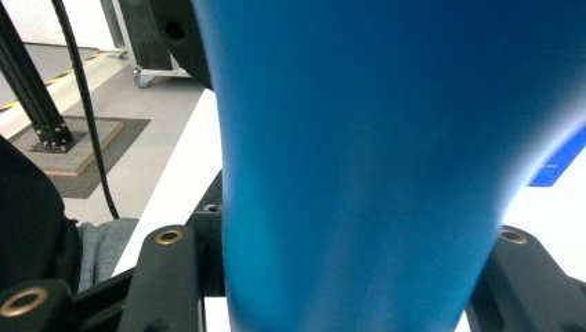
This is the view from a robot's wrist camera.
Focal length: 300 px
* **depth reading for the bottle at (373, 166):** 1.7 inches
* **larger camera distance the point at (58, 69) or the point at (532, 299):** The point at (58, 69)
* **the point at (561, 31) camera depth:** 1.3 inches
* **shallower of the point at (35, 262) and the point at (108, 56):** The point at (35, 262)
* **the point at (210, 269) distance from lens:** 3.0 inches
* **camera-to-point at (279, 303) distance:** 2.4 inches
